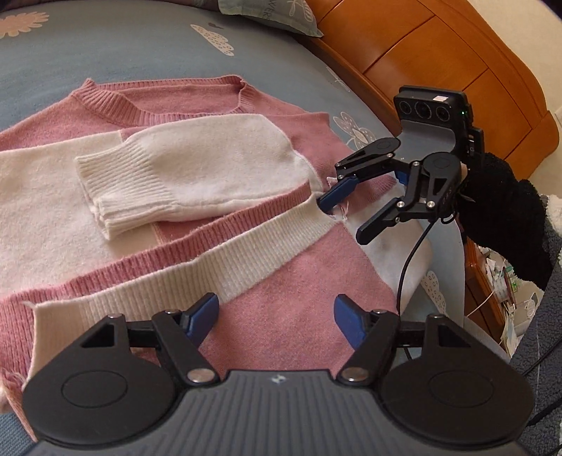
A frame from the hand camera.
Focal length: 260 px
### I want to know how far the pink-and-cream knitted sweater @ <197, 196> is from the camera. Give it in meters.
0.175

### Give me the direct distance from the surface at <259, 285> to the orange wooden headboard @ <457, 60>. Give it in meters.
0.924

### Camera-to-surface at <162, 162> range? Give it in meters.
0.170

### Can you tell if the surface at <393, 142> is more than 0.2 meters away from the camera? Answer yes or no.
yes

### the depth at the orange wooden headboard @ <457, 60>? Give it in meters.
0.549

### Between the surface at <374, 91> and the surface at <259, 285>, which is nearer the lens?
surface at <259, 285>

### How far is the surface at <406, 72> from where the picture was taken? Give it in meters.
0.651

